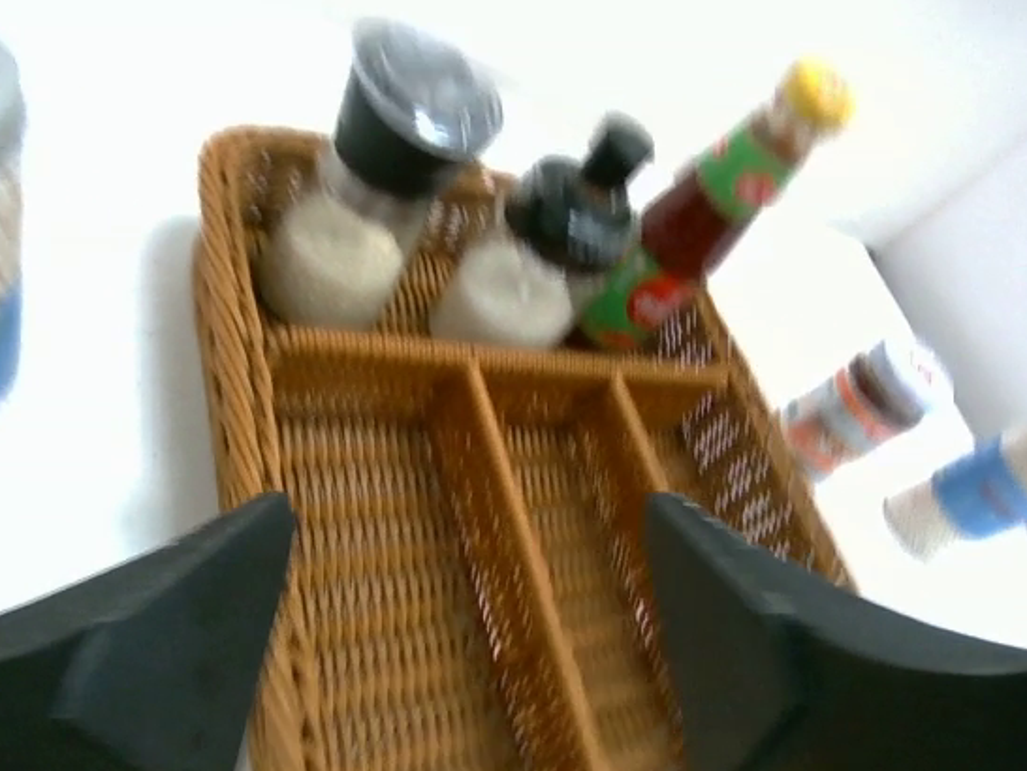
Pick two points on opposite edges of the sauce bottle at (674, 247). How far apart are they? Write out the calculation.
True size ≈ 17.8 cm
Edges: (590, 344), (829, 70)
Size in the image = √((829 - 590)² + (344 - 70)²) = 364 px
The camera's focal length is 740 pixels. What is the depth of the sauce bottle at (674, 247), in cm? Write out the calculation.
Depth = focal length · true size / size in the image = 740 · 17.8 / 364 = 36.2 cm
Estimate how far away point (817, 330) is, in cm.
63.6
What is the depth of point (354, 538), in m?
0.30
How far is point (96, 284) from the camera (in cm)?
32.0
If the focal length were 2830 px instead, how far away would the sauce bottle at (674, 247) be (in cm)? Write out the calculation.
Depth = focal length · true size / size in the image = 2830 · 17.8 / 364 = 138.4 cm
